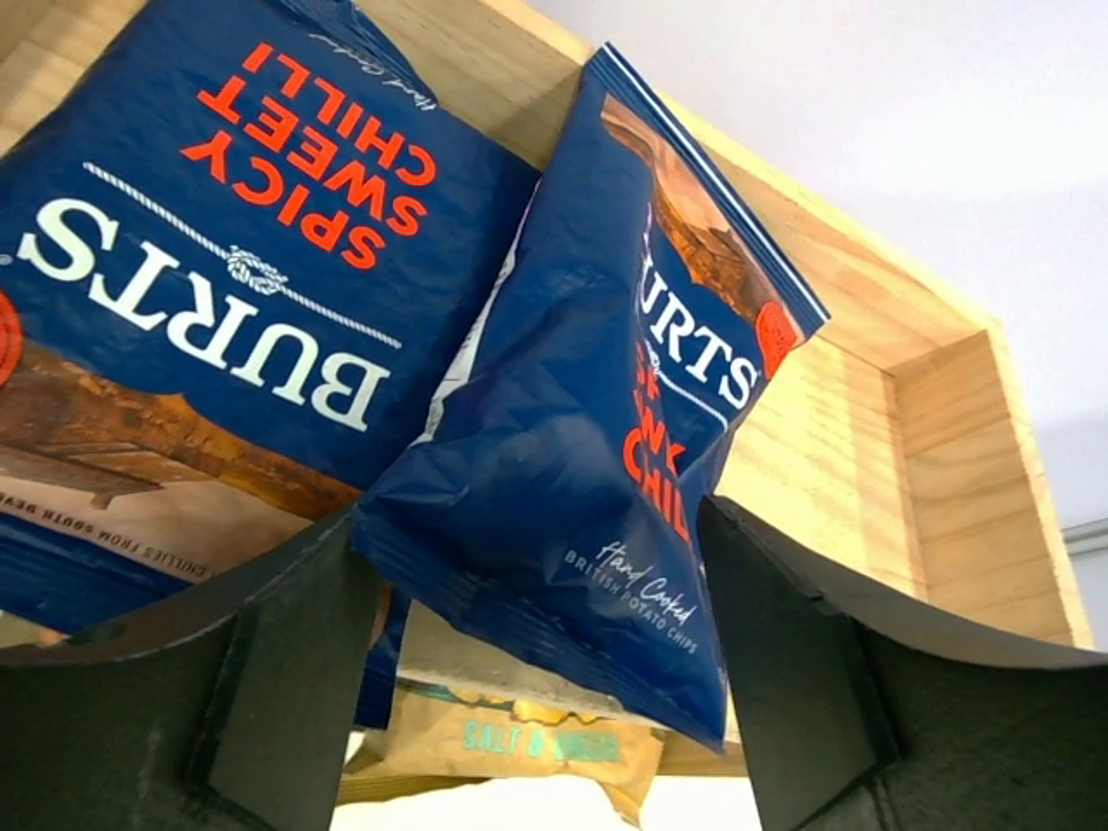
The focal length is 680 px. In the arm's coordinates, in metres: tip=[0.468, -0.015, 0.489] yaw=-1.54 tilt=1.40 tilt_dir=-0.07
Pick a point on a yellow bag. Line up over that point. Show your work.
Yellow bag: pixel (447, 736)
Spot straight below the gripper: (547, 509)
Gap right in the image ≈ 0.067 m, ignoring height (the point only appears left of the landing spot because of the viewpoint)
Gap up in the image ≈ -0.031 m
Image right, in the arm's axes = (cos(yaw), sin(yaw)) = (cos(-1.54), sin(-1.54)) = (0.031, -1.000)
Image up, in the arm's axes = (-sin(yaw), cos(yaw)) = (1.000, 0.031)
Move = gap right × image right + gap up × image up = 0.067 × (0.031, -1.000) + (-0.031) × (1.000, 0.031) = (-0.029, -0.068) m
New position = tip + move = (0.468, -0.015) + (-0.029, -0.068) = (0.439, -0.083) m
Length of the move = √((-0.029)² + (-0.068)²) = 0.074 m
Already lined up (within 0.02 m)? 0.074 ≥ 0.02, so no
